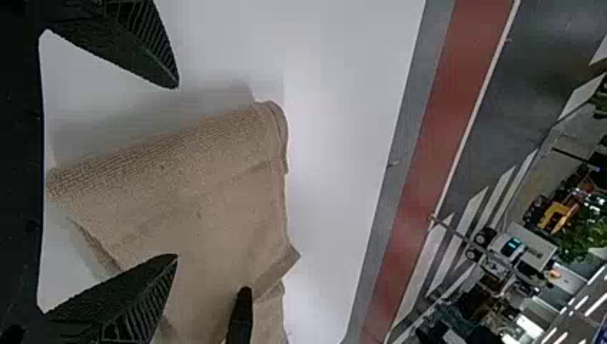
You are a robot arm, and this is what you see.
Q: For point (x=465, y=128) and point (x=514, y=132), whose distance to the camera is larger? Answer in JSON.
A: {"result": "point (x=514, y=132)"}
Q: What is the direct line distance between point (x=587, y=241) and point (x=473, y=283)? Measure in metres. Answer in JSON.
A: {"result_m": 3.47}
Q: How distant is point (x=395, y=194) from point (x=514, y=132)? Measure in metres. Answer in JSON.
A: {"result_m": 2.60}
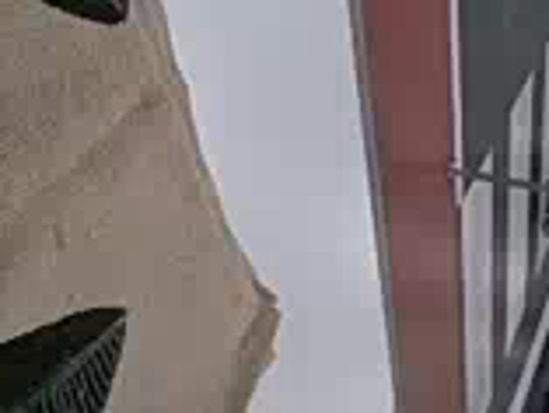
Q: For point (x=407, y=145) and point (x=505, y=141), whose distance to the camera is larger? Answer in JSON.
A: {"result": "point (x=505, y=141)"}
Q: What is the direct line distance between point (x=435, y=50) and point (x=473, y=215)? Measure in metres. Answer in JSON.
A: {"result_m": 1.33}
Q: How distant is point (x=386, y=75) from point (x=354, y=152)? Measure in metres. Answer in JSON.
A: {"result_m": 2.18}
